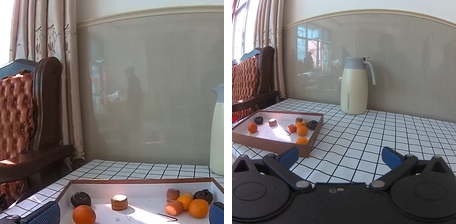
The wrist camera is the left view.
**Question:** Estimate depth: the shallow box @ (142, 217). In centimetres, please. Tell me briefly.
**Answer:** Depth: 39.1 centimeters.

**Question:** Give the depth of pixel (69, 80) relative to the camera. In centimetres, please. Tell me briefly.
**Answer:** About 85.8 centimeters from the camera.

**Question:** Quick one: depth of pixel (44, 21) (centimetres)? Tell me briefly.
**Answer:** 86.8 centimeters from the camera.

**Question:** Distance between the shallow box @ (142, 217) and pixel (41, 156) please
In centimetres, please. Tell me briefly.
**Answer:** Around 38.2 centimeters.

